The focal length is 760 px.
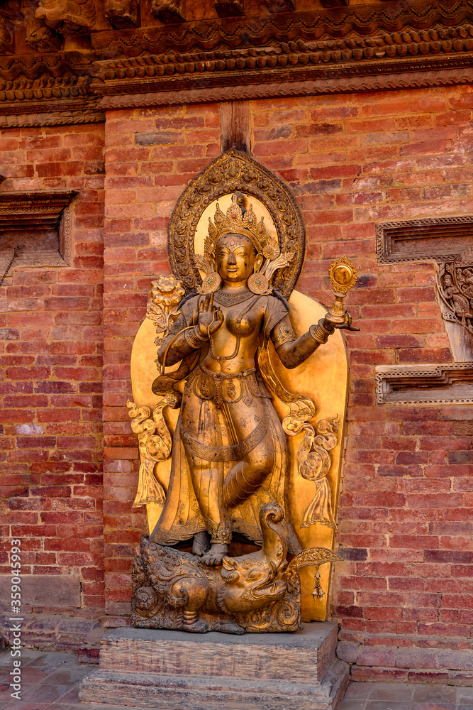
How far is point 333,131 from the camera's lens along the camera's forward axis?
4.77 metres

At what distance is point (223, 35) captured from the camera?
190 inches

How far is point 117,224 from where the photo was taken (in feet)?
16.5

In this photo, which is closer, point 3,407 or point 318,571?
point 318,571

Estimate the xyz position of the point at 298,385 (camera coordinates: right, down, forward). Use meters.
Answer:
(0.38, 0.19, 4.60)

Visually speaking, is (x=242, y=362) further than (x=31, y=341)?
No

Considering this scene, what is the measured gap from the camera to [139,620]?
421 cm

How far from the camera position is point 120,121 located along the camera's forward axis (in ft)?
16.6

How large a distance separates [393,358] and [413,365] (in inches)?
5.1

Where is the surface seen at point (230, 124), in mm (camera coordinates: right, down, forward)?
(-36, -1480, 4910)

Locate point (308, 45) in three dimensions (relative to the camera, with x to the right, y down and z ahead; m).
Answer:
(0.45, -1.91, 4.71)

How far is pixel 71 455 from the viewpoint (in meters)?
5.22

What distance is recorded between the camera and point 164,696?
12.8 feet

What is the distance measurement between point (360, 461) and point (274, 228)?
1.53m

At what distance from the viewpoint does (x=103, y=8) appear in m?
4.98

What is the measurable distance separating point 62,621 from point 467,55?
14.4ft

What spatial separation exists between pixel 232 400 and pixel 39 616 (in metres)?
2.13

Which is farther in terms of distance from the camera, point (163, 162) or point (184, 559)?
point (163, 162)

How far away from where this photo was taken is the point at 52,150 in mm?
5375

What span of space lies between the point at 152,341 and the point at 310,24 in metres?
2.20

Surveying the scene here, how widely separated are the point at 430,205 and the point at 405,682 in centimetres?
278
